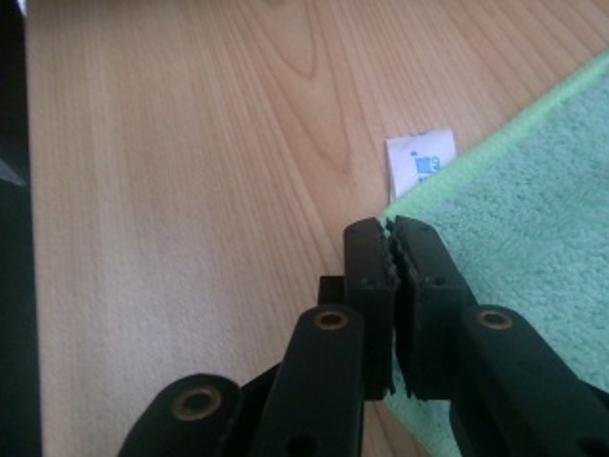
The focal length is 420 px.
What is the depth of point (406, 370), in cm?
7.8
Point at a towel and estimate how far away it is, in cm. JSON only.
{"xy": [589, 214], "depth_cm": 9.6}
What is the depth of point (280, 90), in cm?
14.3
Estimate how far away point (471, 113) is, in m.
0.13
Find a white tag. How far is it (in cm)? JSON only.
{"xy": [421, 153], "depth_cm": 12.9}
